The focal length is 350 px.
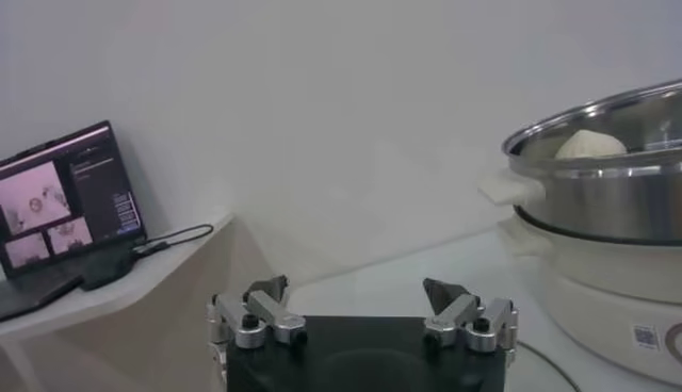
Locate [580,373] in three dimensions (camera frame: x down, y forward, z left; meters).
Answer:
(0.179, 0.352, -0.241)

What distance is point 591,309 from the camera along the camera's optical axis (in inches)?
13.47

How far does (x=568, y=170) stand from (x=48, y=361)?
1.208 m

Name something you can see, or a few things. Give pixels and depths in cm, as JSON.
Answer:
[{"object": "laptop", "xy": [65, 201], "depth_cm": 74.0}]

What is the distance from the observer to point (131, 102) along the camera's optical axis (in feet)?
2.346

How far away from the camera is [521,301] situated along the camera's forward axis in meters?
0.476

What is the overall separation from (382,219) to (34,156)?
748mm

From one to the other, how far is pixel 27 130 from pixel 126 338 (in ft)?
1.724

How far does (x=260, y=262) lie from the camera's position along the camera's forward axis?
0.775 meters

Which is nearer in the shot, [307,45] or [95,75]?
[307,45]

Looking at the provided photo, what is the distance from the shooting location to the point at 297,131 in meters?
0.695

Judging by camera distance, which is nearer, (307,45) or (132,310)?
(307,45)

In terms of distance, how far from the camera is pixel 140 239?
723 millimetres

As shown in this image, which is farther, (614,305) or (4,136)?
(4,136)

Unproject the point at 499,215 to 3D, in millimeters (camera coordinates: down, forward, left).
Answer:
(36, 694, -311)

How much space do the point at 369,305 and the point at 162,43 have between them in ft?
2.073

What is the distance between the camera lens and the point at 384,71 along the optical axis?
65.0cm

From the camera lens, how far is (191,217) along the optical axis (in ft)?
2.507
